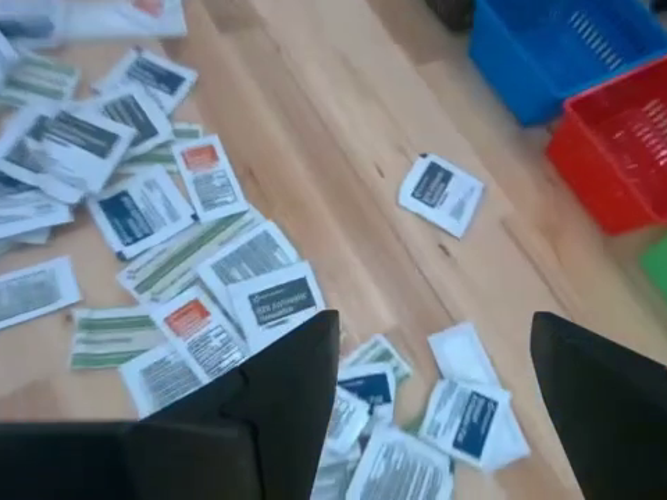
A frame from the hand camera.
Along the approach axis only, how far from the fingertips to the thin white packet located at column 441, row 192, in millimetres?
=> 235
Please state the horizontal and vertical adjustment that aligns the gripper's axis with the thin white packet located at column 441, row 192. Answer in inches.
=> right 1.0, down 0.8
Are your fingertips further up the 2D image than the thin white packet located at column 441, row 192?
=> no
